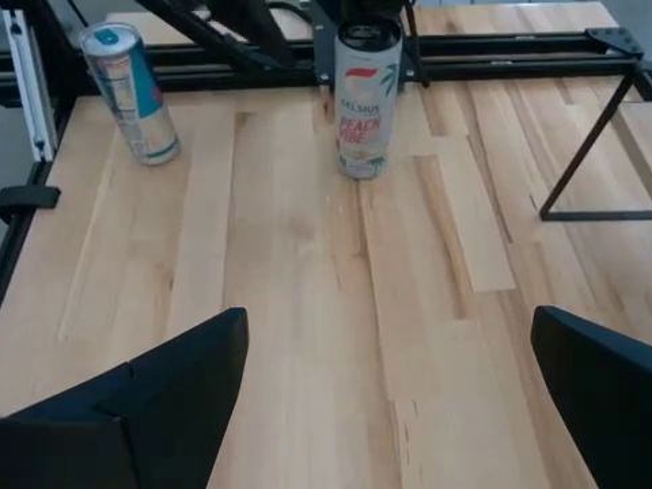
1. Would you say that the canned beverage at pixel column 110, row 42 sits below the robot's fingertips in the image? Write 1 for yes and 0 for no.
0.
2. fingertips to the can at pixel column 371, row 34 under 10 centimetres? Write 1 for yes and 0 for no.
0
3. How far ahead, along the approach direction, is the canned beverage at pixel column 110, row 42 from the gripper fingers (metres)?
Around 0.322 metres forward.
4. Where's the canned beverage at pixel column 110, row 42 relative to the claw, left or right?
Left for the canned beverage at pixel column 110, row 42.
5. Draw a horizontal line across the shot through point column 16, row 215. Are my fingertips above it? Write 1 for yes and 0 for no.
0.
